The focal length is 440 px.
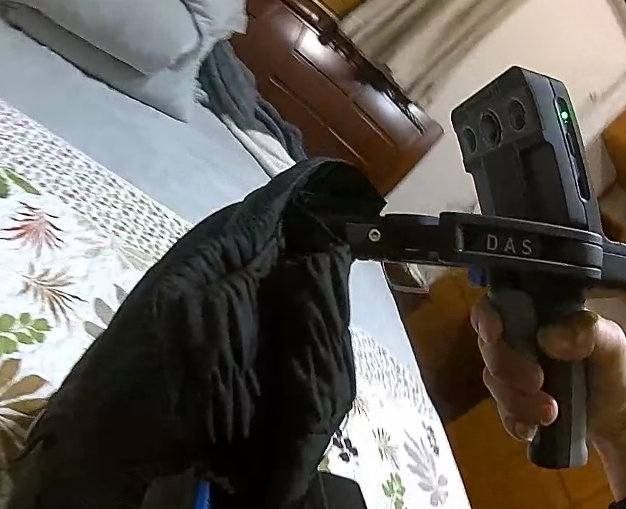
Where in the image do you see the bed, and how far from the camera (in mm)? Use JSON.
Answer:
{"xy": [145, 131], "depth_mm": 920}

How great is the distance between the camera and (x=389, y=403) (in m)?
0.820

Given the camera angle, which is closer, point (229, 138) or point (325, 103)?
point (229, 138)

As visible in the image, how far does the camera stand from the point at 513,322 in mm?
194

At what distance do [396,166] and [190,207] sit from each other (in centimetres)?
140.5

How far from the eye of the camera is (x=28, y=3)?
2.531 ft

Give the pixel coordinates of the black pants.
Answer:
[223, 353]

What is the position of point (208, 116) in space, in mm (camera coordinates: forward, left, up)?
(1319, 315, 447)

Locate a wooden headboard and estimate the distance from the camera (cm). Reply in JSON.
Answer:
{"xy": [323, 74], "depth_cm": 180.5}

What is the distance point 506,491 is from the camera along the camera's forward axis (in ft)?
4.974

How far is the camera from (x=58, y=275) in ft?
1.495

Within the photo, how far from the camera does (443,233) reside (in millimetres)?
154

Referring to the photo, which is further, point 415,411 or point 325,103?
point 325,103

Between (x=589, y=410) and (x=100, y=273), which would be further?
(x=100, y=273)

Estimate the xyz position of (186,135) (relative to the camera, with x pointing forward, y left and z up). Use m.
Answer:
(1.074, 0.313, 0.314)

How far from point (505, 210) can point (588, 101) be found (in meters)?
2.545

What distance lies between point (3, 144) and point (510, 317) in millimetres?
664

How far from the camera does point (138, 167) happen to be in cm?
78.9

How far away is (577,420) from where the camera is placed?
18.7cm

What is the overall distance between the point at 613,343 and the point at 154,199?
728mm
